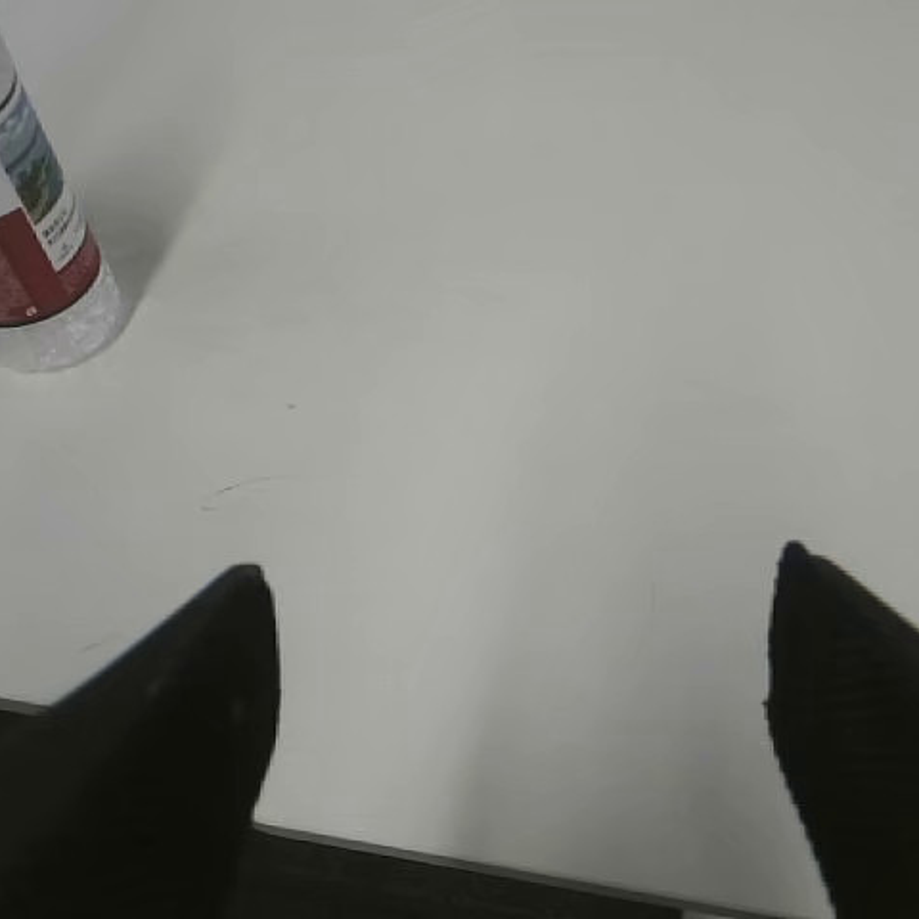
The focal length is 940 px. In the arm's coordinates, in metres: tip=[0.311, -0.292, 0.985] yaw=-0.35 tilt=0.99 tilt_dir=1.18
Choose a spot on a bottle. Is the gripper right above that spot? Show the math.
Bottle: pixel (4, 201)
Spot straight below the gripper: (476, 867)
Offset right in the image ≈ -0.175 m
Offset up in the image ≈ 0.215 m
Image right, in the arm's axes = (cos(yaw), sin(yaw)) = (cos(-0.35), sin(-0.35)) = (0.939, -0.343)
Image up, in the arm's axes = (-sin(yaw), cos(yaw)) = (0.343, 0.939)
Move = offset right · image right + offset up · image up = -0.175 · (0.939, -0.343) + 0.215 · (0.343, 0.939) = (-0.091, 0.262) m
New position = tip + move = (0.311, -0.292) + (-0.091, 0.262) = (0.220, -0.030) m
Length of the move = √((-0.091)² + 0.262²) = 0.277 m
Lined up (within 0.02 m)? 0.277 ≥ 0.02, so no
